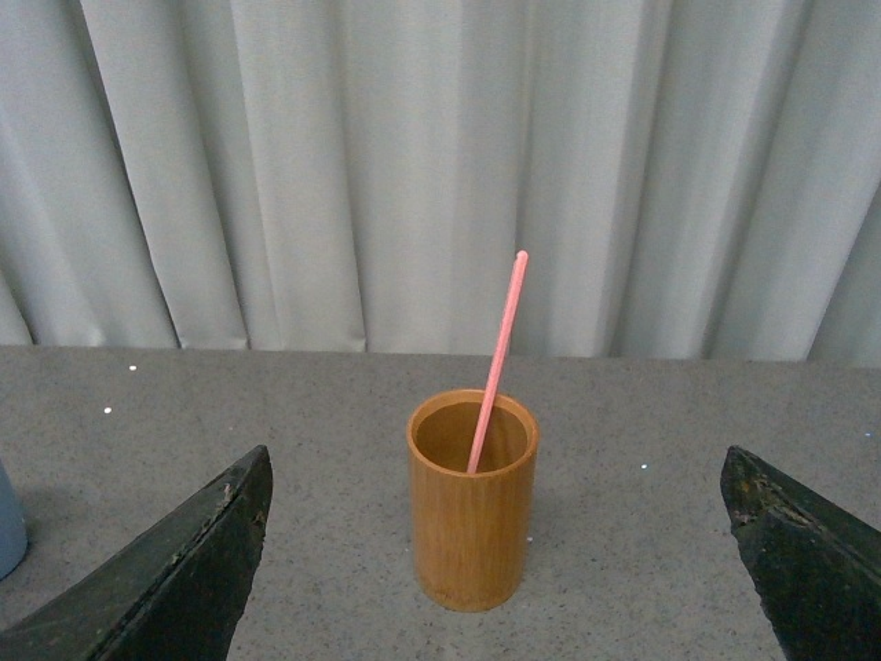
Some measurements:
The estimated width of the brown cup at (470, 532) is 0.07 metres.
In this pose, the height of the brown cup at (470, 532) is 0.13 metres.
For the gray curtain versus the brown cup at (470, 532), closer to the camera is the brown cup.
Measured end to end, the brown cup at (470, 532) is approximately 0.15 metres.
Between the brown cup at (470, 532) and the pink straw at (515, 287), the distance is 0.16 metres.
